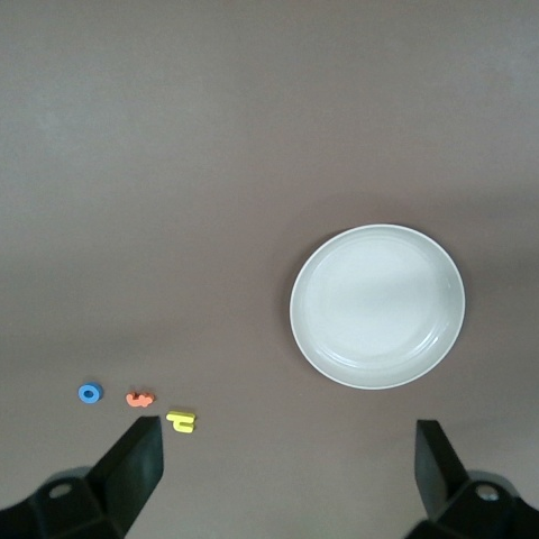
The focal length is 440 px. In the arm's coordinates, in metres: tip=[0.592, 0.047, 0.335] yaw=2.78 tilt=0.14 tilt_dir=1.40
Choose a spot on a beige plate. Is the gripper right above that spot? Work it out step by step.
Beige plate: at (377, 307)
Spot straight below the gripper: (300, 250)
Error right in the picture ≈ 0.088 m
Error up in the picture ≈ -0.068 m
Picture right, in the arm's axes = (cos(yaw), sin(yaw)) = (cos(2.78), sin(2.78)) = (-0.935, 0.354)
Picture up, in the arm's axes = (-sin(yaw), cos(yaw)) = (-0.354, -0.935)
Move = error right · picture right + error up · picture up = 0.088 · (-0.935, 0.354) + (-0.068) · (-0.354, -0.935) = (-0.058, 0.095) m
Target = tip + move = (0.592, 0.047) + (-0.058, 0.095) = (0.534, 0.142) m
Distance to move = √((-0.058)² + 0.095²) = 0.111 m
Lined up (within 0.02 m)? 0.111 ≥ 0.02, so no
